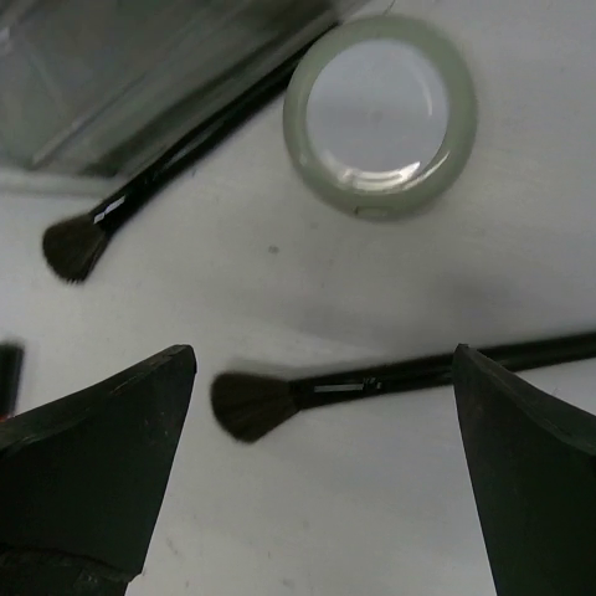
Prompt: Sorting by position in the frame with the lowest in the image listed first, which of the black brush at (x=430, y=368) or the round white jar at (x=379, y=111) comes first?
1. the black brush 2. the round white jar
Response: 1

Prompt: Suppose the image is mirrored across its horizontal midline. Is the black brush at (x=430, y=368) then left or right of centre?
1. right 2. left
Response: 1

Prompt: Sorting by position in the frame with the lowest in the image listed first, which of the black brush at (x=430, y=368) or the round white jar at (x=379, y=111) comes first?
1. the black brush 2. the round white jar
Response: 1

